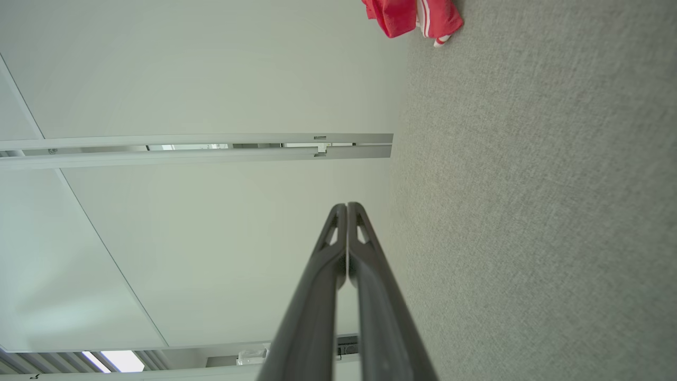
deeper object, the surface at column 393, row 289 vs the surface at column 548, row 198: the surface at column 548, row 198
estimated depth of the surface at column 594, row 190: 0.118m
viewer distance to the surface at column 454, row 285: 0.236m
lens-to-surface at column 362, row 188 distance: 0.851m
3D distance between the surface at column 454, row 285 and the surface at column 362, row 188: 0.622m
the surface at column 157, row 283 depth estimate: 0.992m
